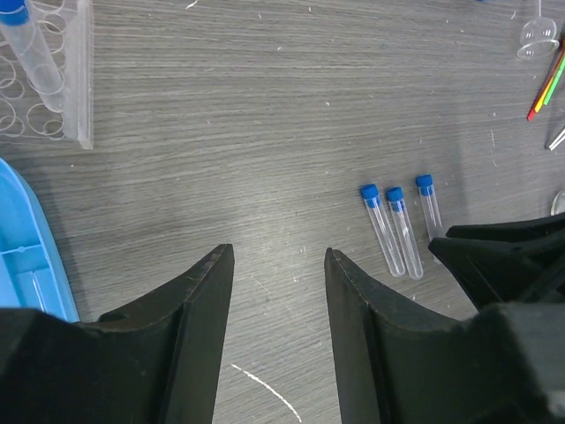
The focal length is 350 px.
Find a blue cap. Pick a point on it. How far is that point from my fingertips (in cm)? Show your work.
Where the fingertips would meet: at (277, 253), depth ≈ 14.9 cm
Blue cap: at (369, 192), depth ≈ 27.6 cm
Forward = object depth - fingertip depth = 27.6 - 14.9 = 12.7 cm
Right of the fingertips ≈ 7.1 cm
Down from the fingertips ≈ -3.4 cm
Straight-line distance = sqrt(forward^2 + right^2 + down^2) = sqrt(12.7^2 + 7.1^2 + (-3.4)^2) = 14.9 cm
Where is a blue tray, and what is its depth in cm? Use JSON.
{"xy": [33, 282], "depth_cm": 17.9}
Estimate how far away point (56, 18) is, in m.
0.187
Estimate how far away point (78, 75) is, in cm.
19.3
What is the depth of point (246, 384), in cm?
24.5
